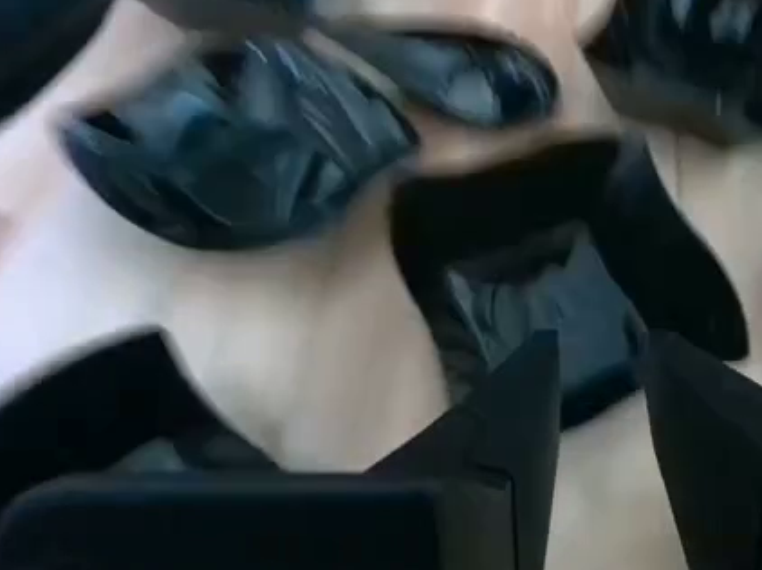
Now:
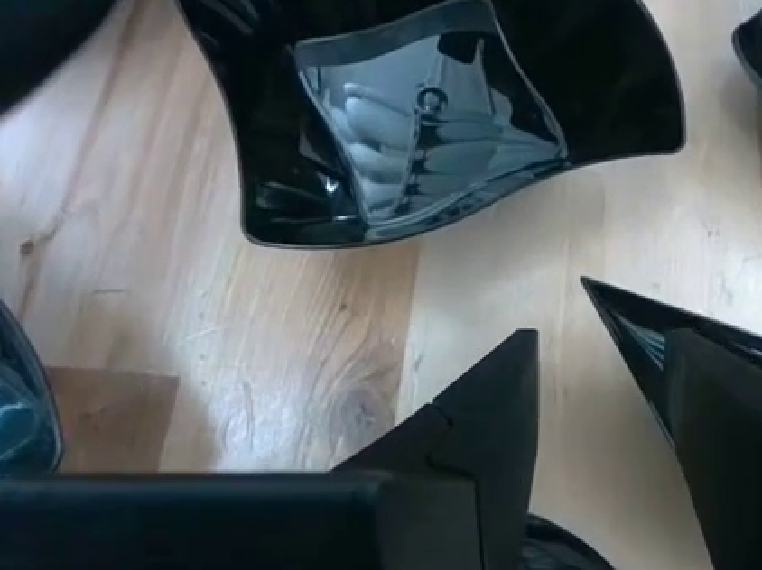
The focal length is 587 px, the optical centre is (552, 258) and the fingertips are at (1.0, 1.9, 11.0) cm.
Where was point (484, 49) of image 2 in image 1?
[584, 261]
